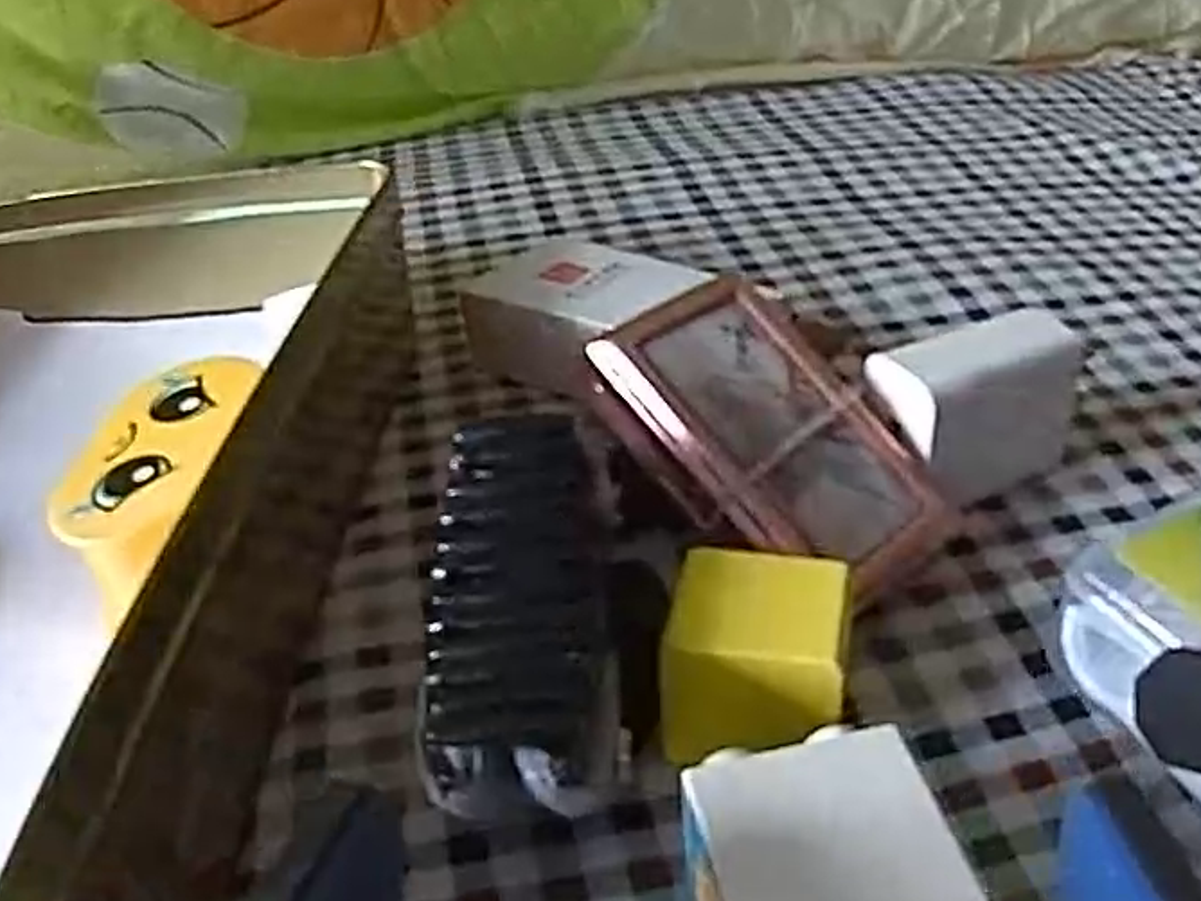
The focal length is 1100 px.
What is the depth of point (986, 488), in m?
0.24
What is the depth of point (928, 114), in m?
0.47
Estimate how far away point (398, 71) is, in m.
0.41
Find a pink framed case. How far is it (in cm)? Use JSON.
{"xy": [763, 436], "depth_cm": 21.0}
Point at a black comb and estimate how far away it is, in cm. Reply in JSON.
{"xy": [520, 606], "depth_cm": 15.9}
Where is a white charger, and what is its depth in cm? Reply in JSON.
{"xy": [987, 400], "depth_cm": 22.3}
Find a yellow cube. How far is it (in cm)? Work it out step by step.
Location: (754, 651)
Edge pixels: (660, 656), (845, 662)
Apparent size = √((845 - 660)² + (662 - 656)²) = 185 px
Real size ≈ 2.9 cm
Distance = focal length × real size / apparent size = 1100 × 2.9 / 185 = 17.2 cm
